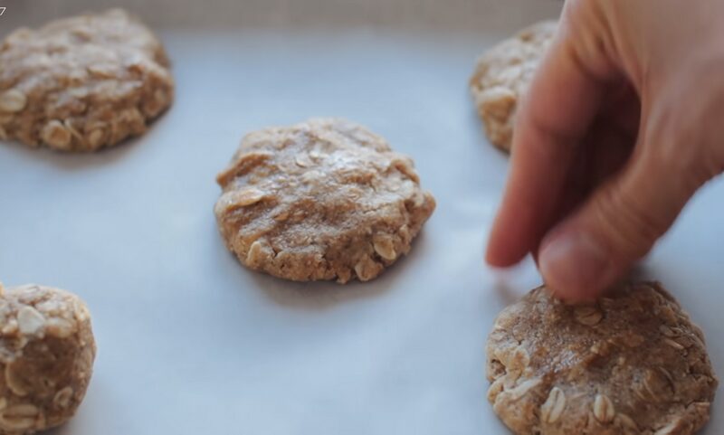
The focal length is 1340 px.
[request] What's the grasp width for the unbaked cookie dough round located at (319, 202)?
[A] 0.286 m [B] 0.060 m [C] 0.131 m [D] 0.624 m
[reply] B
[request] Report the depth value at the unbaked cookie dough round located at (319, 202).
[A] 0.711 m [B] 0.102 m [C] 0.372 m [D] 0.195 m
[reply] C
